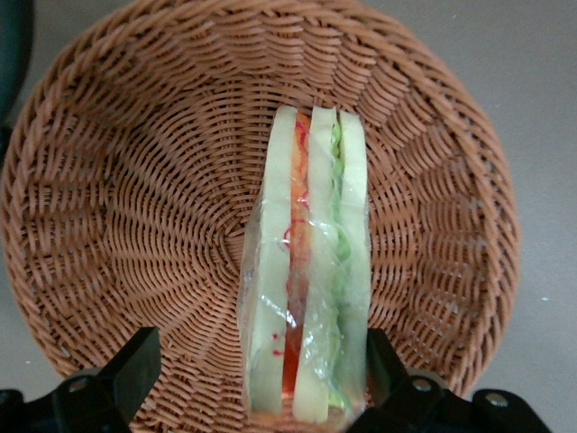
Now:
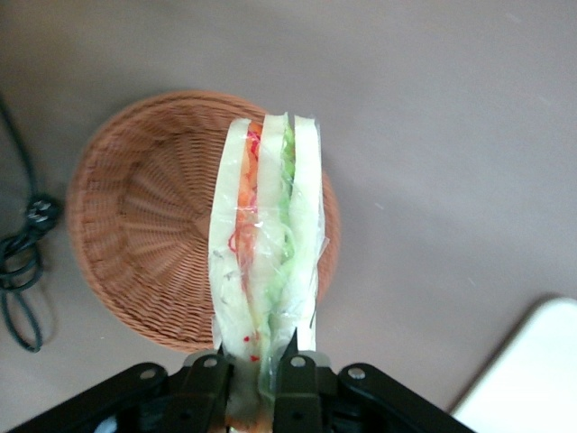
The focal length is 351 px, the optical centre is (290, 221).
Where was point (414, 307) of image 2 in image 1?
out of view
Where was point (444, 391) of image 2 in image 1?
out of view
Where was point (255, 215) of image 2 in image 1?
moved
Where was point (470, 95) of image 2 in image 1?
out of view
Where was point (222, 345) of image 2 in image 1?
on the gripper
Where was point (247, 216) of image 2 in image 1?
moved
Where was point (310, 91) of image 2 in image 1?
[505, 67]
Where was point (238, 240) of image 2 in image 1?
moved
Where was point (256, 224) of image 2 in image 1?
moved
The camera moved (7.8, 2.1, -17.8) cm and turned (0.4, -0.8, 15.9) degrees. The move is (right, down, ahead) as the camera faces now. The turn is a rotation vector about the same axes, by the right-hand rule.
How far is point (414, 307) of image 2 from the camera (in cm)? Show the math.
Match in image 1: out of view, so can't triangulate
Estimated depth ≈ 44.1 cm
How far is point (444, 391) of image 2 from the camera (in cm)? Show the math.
Match in image 1: out of view, so can't triangulate
Estimated depth ≈ 47.0 cm
